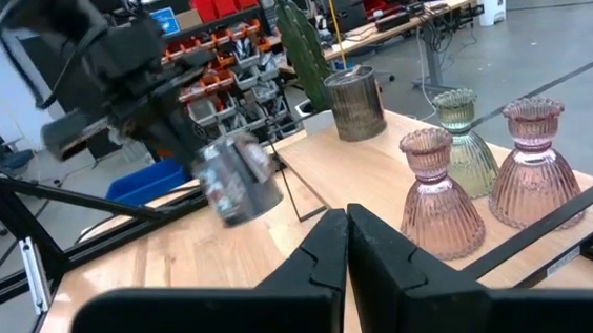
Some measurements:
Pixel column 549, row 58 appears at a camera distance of 9.4 feet.
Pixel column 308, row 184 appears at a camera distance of 1.5 feet.
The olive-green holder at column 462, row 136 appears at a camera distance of 1.0 feet.
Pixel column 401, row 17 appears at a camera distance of 8.3 feet.
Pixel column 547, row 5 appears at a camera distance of 14.3 feet.
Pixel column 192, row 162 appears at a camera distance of 1.2 feet.
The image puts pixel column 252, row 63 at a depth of 7.7 feet.
